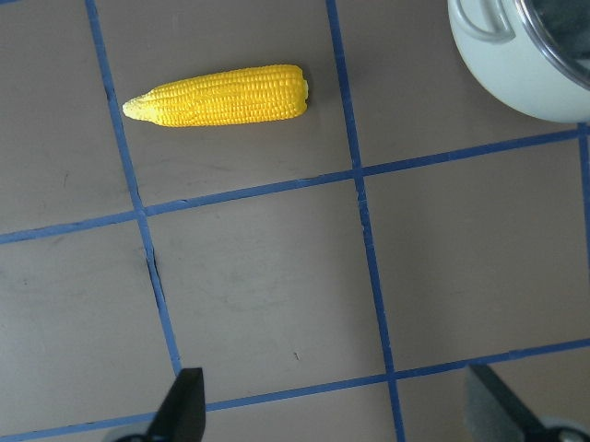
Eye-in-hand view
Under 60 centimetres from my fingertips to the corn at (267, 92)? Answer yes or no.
yes
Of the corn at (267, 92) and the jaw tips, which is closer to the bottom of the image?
the jaw tips
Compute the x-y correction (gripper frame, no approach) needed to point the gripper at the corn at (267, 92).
left 4.1 centimetres, up 15.4 centimetres
